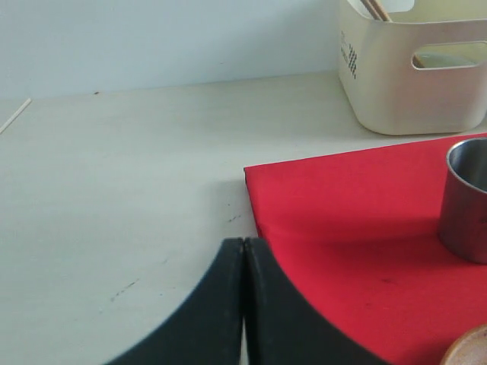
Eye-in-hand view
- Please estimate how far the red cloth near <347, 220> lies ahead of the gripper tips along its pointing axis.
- around 206 millimetres
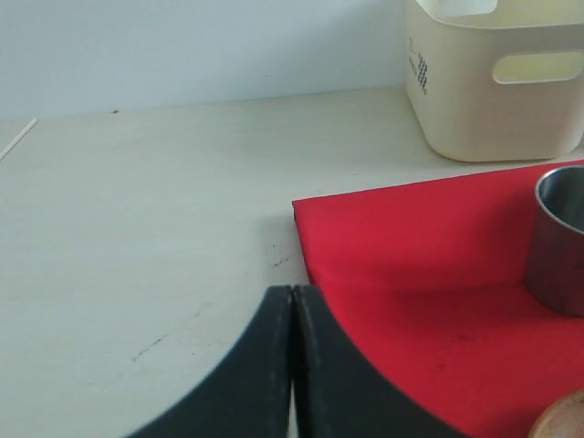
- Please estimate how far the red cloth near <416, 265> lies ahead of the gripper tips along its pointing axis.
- around 208 millimetres
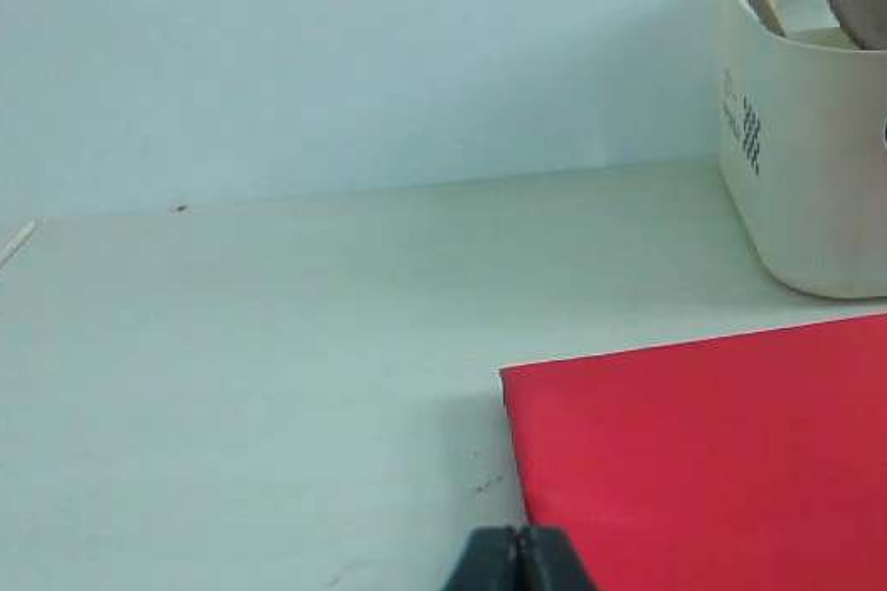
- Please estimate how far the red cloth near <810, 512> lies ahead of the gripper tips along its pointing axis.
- around 195 millimetres
